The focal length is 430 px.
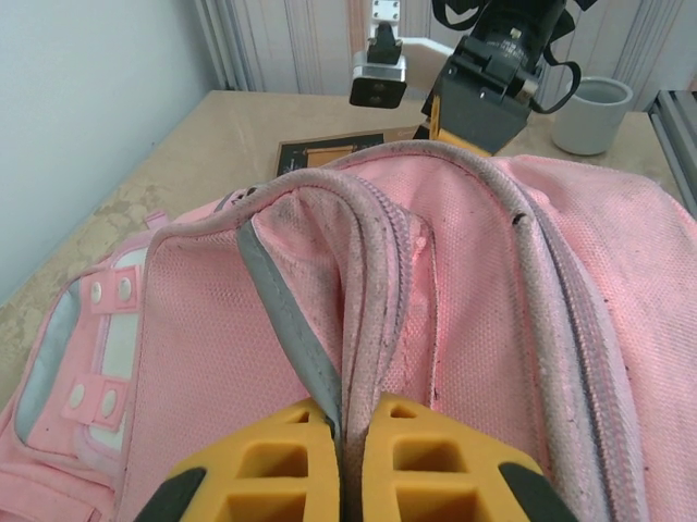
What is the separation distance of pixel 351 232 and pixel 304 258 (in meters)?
0.017

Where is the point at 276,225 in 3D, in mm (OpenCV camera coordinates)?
(-18, -9, 116)

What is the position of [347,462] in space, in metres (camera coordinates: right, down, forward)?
(0.001, 0.037, 0.076)

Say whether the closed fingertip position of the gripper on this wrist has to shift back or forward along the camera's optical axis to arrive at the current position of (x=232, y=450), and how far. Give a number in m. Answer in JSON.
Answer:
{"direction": "back", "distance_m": 0.026}

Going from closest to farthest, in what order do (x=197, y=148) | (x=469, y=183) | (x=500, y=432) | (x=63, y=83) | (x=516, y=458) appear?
(x=516, y=458) < (x=500, y=432) < (x=469, y=183) < (x=63, y=83) < (x=197, y=148)

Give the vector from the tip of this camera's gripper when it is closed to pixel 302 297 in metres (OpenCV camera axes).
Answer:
(-0.011, -0.025, 0.007)

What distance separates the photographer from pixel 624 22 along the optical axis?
595mm

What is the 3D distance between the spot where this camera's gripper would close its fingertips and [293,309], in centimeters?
2.6

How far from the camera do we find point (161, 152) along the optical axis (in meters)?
0.640

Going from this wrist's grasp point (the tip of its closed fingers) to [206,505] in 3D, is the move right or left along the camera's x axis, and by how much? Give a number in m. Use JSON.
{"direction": "left", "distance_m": 0.019}

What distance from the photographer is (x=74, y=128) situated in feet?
1.862

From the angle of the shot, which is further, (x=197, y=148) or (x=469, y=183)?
(x=197, y=148)

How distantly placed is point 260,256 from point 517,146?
55.3 centimetres

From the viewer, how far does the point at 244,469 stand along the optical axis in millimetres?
66

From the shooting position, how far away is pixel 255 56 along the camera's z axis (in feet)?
2.539

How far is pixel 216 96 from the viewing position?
0.760 meters

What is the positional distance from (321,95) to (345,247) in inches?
30.13

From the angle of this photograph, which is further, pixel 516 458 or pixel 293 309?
pixel 293 309

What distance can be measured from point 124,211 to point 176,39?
1.237ft

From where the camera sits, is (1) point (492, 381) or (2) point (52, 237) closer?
(1) point (492, 381)

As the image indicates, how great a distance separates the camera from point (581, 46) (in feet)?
2.061

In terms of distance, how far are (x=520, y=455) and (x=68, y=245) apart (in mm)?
576

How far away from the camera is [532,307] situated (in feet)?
0.309

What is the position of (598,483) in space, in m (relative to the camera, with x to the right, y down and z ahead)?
(0.048, 0.042, 0.079)

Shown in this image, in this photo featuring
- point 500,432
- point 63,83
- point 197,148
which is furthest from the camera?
point 197,148

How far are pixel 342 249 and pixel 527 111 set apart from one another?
0.224 metres

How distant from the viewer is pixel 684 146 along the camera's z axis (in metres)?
0.544
